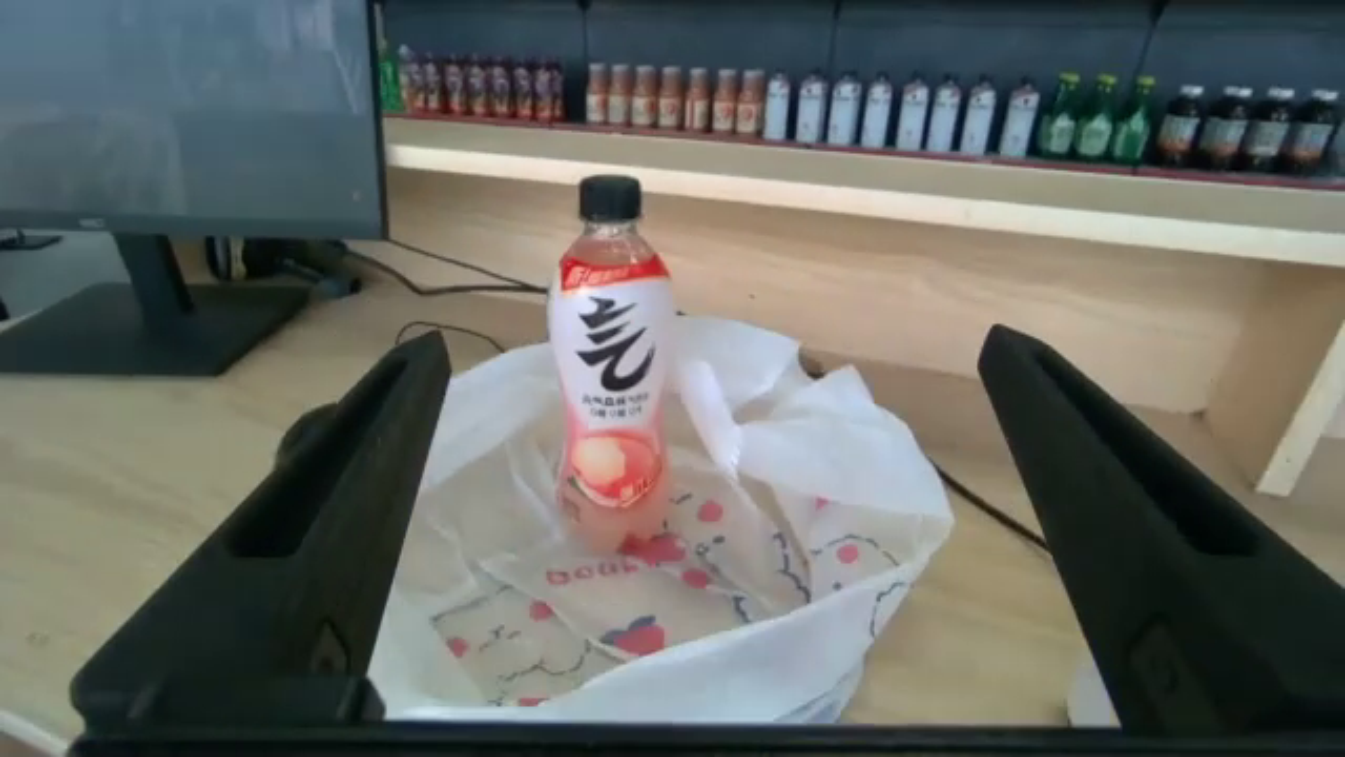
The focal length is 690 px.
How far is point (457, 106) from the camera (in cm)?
201.9
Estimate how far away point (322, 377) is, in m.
0.589
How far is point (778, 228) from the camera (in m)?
0.602
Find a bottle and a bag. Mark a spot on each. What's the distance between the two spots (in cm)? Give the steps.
Bottle: pixel (614, 348), depth ≈ 33.5 cm
Bag: pixel (841, 484), depth ≈ 35.6 cm
Gap across the image ≈ 13.5 cm
Depth gap = 35.6 - 33.5 = 2.1 cm
Total distance = sqrt(gap across the image^2 + depth gap^2) = sqrt(13.5^2 + 2.1^2) = 13.7 cm
